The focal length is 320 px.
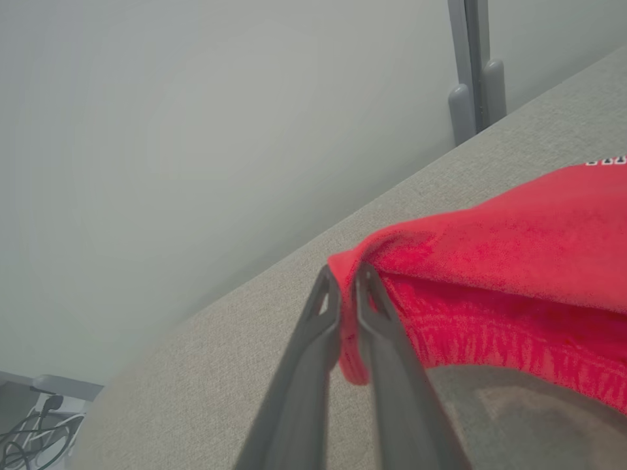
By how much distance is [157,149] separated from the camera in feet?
1.467

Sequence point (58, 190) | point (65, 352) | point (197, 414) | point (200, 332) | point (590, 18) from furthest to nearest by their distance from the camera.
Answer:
point (65, 352), point (590, 18), point (58, 190), point (200, 332), point (197, 414)

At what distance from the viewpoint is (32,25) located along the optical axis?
327mm

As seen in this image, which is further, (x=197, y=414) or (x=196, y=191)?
(x=196, y=191)

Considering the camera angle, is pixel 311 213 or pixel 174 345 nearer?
pixel 174 345

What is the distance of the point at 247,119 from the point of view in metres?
0.455

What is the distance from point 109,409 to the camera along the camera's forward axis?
34.1cm

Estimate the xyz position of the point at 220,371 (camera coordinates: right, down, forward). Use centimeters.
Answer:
(-7.9, 11.7, 29.1)

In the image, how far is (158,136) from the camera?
43.7 cm

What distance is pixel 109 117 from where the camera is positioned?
40.6 cm

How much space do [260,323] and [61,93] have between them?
0.336 meters

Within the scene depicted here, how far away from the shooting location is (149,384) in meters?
0.330

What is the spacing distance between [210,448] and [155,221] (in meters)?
0.359

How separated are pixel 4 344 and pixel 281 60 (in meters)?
0.649

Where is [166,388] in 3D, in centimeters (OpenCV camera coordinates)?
(-13.2, 13.9, 31.3)

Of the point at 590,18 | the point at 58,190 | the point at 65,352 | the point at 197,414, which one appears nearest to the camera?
the point at 197,414

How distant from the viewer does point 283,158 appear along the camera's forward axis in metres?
0.513

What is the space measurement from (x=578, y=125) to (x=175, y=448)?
1.434 feet

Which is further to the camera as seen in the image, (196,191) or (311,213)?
(311,213)

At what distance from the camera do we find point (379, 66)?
459 mm

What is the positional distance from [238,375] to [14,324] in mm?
507

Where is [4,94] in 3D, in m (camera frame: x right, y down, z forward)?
(-0.325, -0.148, 0.359)

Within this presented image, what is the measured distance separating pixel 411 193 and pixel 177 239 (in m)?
0.398
